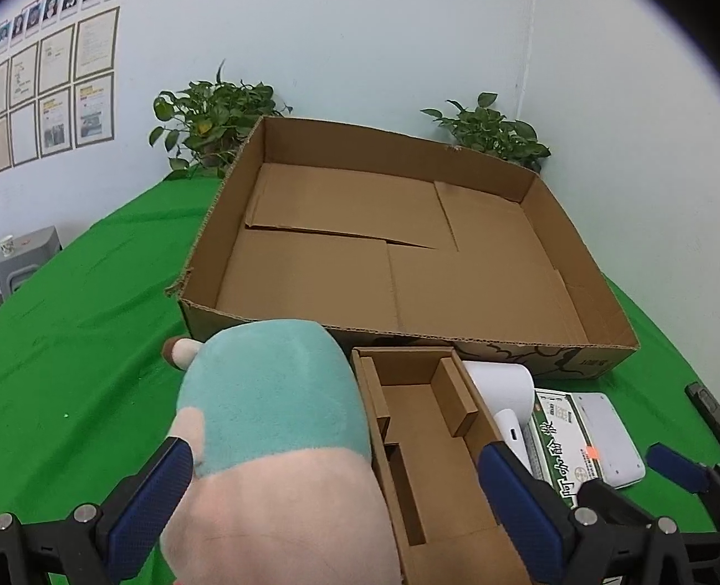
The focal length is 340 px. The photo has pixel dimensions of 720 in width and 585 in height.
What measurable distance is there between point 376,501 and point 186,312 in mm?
160

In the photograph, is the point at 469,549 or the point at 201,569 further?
the point at 469,549

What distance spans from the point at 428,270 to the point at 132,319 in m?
0.302

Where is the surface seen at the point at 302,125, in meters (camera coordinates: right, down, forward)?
(-0.074, -0.234, 0.423)

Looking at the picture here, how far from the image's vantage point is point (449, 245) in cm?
38.7

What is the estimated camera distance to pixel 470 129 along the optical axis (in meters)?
1.119

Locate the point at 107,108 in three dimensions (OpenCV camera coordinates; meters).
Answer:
(-1.134, -0.921, 1.081)

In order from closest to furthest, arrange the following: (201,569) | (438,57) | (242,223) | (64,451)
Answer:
1. (201,569)
2. (64,451)
3. (242,223)
4. (438,57)

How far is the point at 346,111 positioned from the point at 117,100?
1.065 metres

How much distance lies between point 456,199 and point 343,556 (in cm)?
46.4

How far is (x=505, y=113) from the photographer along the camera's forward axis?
1.242m

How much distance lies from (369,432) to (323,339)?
4.9 cm

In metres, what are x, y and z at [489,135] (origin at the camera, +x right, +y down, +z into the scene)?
(0.482, -0.589, 1.092)

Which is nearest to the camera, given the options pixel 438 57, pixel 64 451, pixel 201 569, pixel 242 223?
pixel 201 569

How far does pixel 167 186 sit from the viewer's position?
2.327ft

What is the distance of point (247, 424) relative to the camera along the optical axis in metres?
0.114

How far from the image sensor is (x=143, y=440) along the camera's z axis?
0.561ft

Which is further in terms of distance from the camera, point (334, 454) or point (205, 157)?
point (205, 157)

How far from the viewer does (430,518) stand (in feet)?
0.463

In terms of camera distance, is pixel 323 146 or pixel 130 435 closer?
pixel 130 435

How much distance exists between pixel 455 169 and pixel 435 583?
50.4 cm

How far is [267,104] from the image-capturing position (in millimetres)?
1083

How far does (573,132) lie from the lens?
843 millimetres
